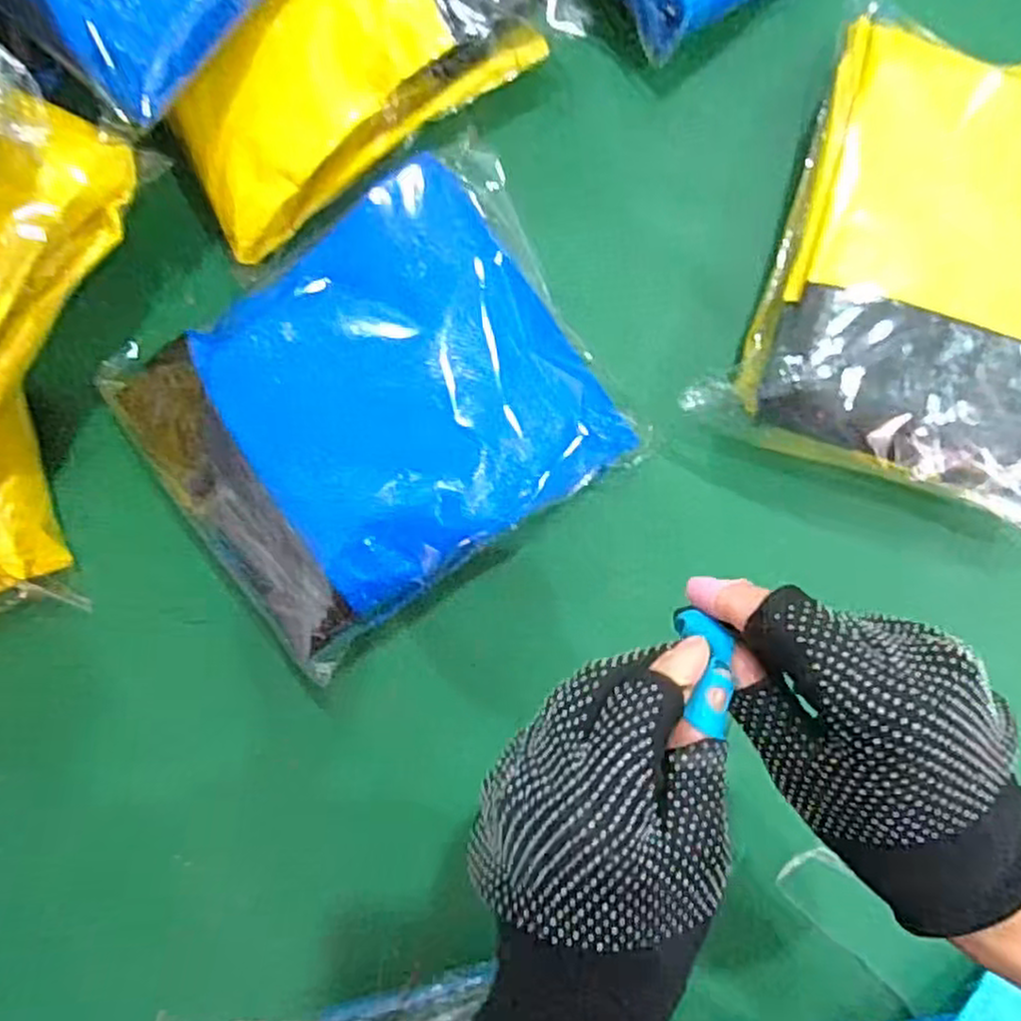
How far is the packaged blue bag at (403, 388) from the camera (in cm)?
44.1
